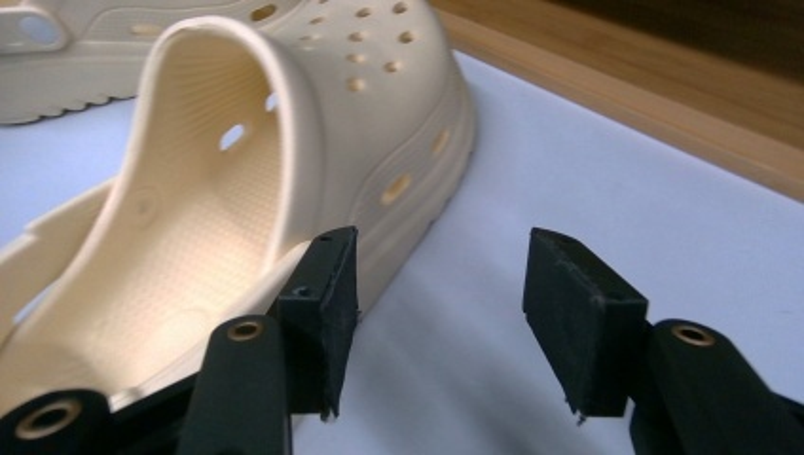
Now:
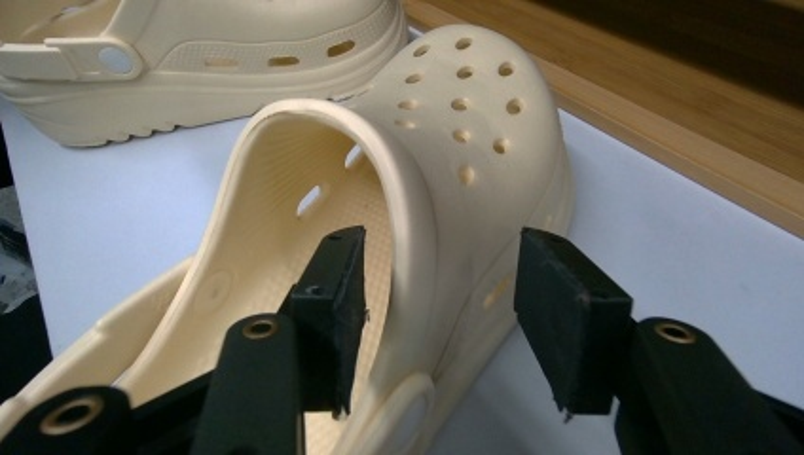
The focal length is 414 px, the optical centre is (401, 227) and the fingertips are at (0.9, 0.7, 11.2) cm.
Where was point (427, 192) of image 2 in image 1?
[314, 96]
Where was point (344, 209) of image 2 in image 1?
[268, 146]
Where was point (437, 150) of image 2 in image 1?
[328, 67]
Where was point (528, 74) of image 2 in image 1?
[421, 12]
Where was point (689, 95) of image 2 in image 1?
[578, 36]
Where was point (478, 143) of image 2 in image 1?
[371, 64]
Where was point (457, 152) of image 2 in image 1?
[349, 69]
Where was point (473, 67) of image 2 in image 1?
[371, 8]
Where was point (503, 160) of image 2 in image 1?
[394, 77]
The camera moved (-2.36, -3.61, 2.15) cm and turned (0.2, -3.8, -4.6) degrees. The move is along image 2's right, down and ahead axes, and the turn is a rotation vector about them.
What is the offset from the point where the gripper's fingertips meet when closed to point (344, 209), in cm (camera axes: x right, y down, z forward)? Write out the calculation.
In image 1: (268, 146)
Lens distortion: small
With the camera's turn undone = (268, 146) rotated by (-0.2, 3.8, 4.6) degrees = (304, 140)
Shift in y = 140 − 209 = -69 px
Pixels from centre = 140 − 227 = -87 px
Depth = (focal length × move down − pixels from centre × move ahead) / shift = (414 × (-3.61) − (-87) × 2.15) / (-69) = (-1494.54 − (-187.05)) / (-69) = -1307.49 / (-69) = 18.9 cm
Right of the camera = (x − centre x) × depth / focal length = (344 − 401) × 18.9 / 414 = -2.6 cm
Down from the camera = (y − centre y) × depth / focal length = (209 − 227) × 18.9 / 414 = -0.8 cm
Offset = (right, down, depth) − fingertips = (-2.6, -0.8, 18.9) − (0.9, 0.7, 11.2) = (-3.5, -1.5, 7.7) cm
Between the fingers? no
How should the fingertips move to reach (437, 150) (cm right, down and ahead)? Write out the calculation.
In image 1: (328, 67)
Lens distortion: small
With the camera's turn undone = (328, 67) rotated by (-0.2, 3.8, 4.6) degrees = (369, 66)
Shift in y = 66 − 150 = -84 px
Pixels from centre = 66 − 227 = -161 px
Depth = (focal length × move down − pixels from centre × move ahead) / shift = (414 × (-3.61) − (-161) × 2.15) / (-84) = (-1494.54 − (-346.15)) / (-84) = -1148.39 / (-84) = 13.7 cm
Right of the camera = (x − centre x) × depth / focal length = (437 − 401) × 13.7 / 414 = 1.2 cm
Down from the camera = (y − centre y) × depth / focal length = (150 − 227) × 13.7 / 414 = -2.5 cm
Offset = (right, down, depth) − fingertips = (1.2, -2.5, 13.7) − (0.9, 0.7, 11.2) = (0.3, -3.2, 2.5) cm
Between the fingers? no
